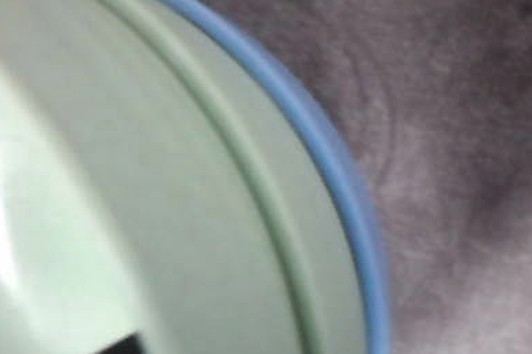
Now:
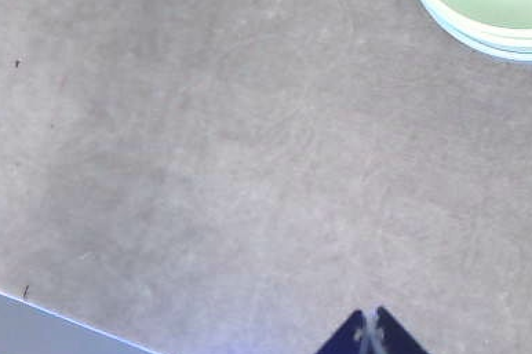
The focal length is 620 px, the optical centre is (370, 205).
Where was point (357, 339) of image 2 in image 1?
on the gripper
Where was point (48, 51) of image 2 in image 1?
out of view
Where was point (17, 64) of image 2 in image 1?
out of view
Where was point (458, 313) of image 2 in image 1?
out of view
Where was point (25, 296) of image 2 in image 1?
out of view
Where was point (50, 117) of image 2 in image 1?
out of view
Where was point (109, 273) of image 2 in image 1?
out of view
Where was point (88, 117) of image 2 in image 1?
out of view
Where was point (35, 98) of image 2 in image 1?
out of view
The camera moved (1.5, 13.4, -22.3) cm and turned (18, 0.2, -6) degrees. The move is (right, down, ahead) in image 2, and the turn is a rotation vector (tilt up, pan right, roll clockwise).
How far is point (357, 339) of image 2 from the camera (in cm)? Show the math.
Match in image 1: it moves with the camera, so can't triangulate
Estimated depth ≈ 11.3 cm
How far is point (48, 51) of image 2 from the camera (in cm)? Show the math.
Match in image 1: out of view, so can't triangulate
Estimated depth ≈ 43.1 cm
